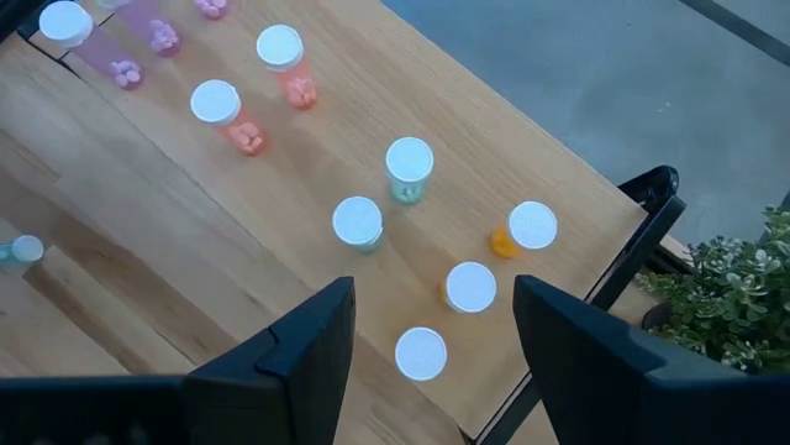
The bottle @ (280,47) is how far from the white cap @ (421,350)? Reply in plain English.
The direct distance between the white cap @ (421,350) and the bottle @ (280,47) works out to 18.8 centimetres.
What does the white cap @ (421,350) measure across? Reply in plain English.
The true width of the white cap @ (421,350) is 2.6 centimetres.
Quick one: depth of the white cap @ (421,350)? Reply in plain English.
Relative to the camera, the white cap @ (421,350) sits at a depth of 20.3 centimetres.
